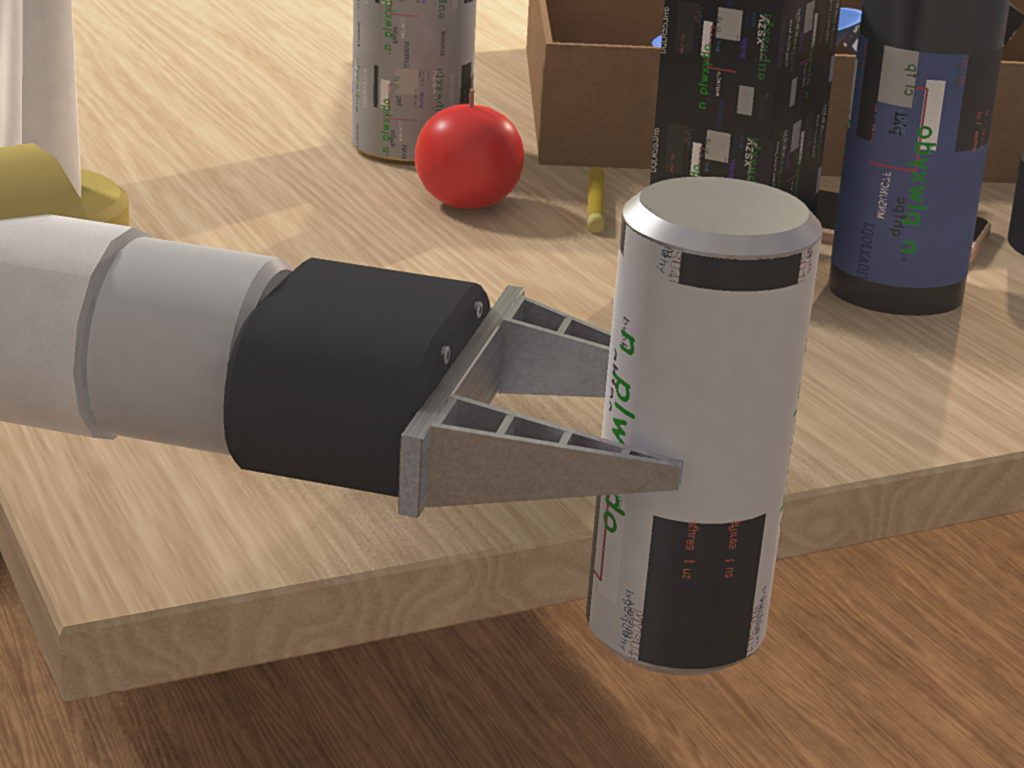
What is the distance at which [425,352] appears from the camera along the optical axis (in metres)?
0.498

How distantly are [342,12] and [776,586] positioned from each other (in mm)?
897

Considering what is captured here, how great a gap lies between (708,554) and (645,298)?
0.246 ft

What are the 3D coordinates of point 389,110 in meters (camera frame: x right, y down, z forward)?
(-0.073, -0.163, 1.100)

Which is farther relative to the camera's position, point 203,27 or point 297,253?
point 203,27

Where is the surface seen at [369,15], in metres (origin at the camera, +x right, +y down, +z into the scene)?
(-0.084, -0.217, 1.085)

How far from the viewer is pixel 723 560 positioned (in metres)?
0.506

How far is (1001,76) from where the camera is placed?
43.80 inches

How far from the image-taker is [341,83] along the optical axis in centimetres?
128.4

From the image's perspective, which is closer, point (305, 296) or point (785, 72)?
point (305, 296)

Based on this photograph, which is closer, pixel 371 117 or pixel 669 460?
pixel 669 460

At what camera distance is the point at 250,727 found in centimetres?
177.3

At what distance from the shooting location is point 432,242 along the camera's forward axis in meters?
0.990

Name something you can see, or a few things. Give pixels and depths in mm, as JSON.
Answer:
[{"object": "can", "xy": [705, 411], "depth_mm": 485}]

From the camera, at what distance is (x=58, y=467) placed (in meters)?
0.727

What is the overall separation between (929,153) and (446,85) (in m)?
0.325

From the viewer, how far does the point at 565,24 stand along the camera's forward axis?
1393mm

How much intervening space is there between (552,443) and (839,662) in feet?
4.941
